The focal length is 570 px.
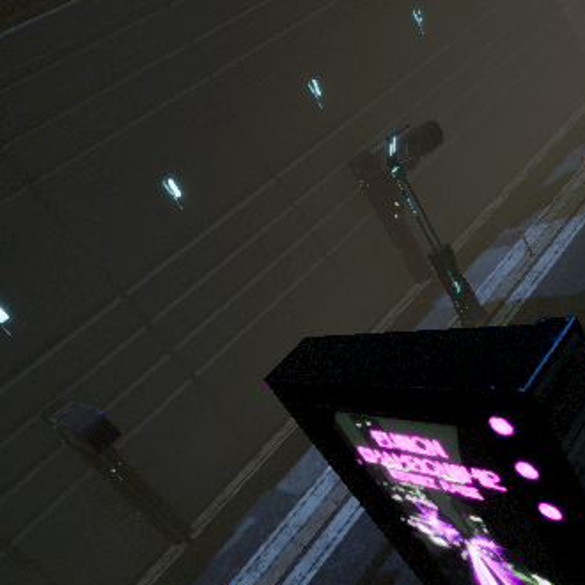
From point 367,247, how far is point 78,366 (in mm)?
10084

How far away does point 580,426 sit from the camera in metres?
2.46

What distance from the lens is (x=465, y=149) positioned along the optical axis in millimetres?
22946

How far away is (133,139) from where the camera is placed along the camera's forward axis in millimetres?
15992

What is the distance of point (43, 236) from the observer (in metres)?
14.7

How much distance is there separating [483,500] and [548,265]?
14522 mm

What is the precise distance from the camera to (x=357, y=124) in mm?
20076

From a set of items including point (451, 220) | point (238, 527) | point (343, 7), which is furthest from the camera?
point (451, 220)

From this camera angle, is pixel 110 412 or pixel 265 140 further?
pixel 265 140

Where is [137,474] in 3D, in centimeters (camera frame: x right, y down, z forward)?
(-396, 479, 1464)

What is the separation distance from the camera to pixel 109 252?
50.8 ft

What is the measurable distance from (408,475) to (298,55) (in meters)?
17.5

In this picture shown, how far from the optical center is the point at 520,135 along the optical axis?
25.3 meters

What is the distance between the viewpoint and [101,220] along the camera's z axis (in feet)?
50.9

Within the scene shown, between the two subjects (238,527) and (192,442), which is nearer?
(238,527)

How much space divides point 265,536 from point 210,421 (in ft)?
14.1

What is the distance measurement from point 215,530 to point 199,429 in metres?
2.93

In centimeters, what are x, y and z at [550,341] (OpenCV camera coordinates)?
(117, 23, 245)

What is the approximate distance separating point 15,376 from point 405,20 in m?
17.8

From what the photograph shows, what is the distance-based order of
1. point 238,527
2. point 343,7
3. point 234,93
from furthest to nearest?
point 343,7 > point 234,93 > point 238,527

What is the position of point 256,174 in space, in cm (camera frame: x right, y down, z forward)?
(-97, -335, 1805)

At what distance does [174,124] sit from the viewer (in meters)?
16.6
